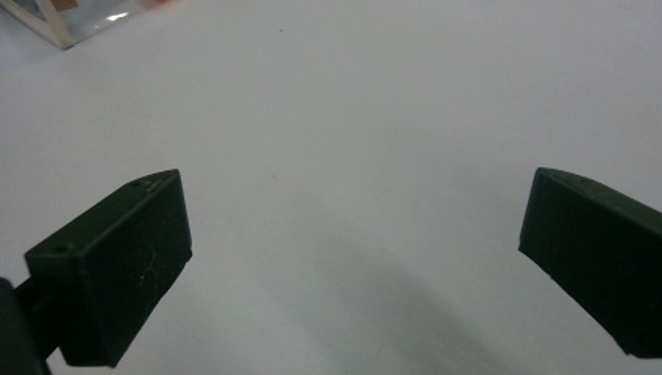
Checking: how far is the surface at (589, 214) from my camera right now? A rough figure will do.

The estimated depth of the surface at (589, 214) from the camera is 7 centimeters.

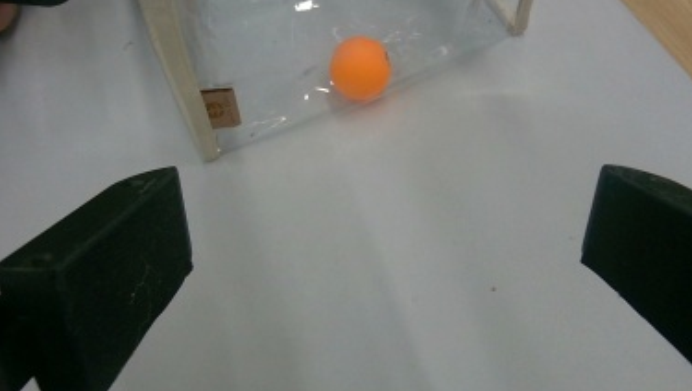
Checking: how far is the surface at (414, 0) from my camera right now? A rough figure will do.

The estimated depth of the surface at (414, 0) from the camera is 30 centimeters.

